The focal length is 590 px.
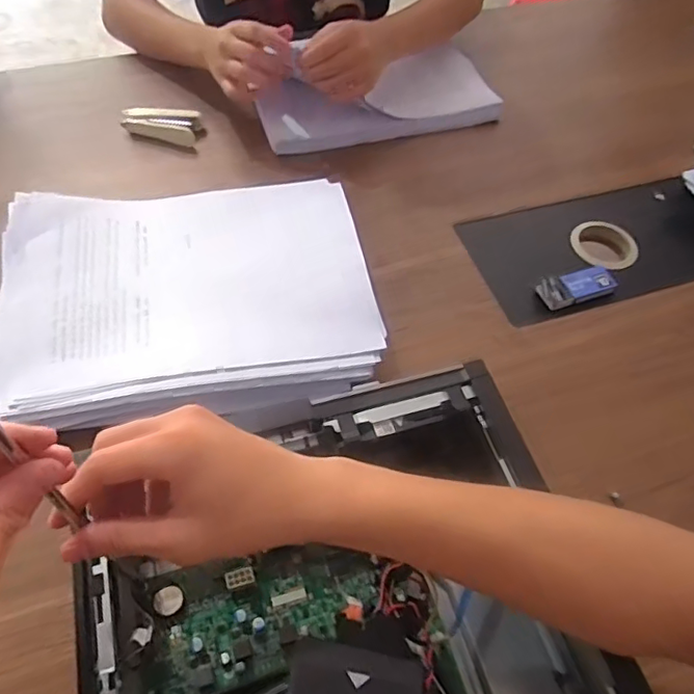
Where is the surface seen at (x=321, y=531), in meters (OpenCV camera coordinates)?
(-0.013, 0.093, 0.298)

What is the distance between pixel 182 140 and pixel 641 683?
672 millimetres

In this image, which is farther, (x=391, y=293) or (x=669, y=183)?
(x=669, y=183)

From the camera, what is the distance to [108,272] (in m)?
0.523

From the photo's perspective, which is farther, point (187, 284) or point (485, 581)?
point (187, 284)

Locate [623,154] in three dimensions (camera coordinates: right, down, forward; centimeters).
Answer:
(34.3, -23.9, 72.9)

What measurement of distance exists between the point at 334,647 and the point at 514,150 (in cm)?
65.1

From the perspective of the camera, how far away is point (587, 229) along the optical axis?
0.663 m

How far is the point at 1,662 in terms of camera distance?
0.385m

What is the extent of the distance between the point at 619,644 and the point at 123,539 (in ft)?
0.847

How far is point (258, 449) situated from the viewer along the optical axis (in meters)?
0.302

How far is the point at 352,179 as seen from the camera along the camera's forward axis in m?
0.706

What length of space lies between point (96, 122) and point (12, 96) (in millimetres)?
126

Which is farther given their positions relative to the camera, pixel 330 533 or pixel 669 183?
pixel 669 183

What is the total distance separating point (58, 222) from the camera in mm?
542

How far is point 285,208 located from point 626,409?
404 millimetres

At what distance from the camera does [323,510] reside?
299 mm

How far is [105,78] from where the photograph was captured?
2.594 feet

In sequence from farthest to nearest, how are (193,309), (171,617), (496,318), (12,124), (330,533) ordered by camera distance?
1. (12,124)
2. (496,318)
3. (193,309)
4. (171,617)
5. (330,533)

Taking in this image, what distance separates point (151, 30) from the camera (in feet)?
2.536

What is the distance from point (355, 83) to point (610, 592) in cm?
58.5

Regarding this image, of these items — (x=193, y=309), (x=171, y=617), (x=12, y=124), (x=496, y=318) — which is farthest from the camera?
(x=12, y=124)

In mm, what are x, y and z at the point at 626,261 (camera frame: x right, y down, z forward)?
(308, -94, 647)
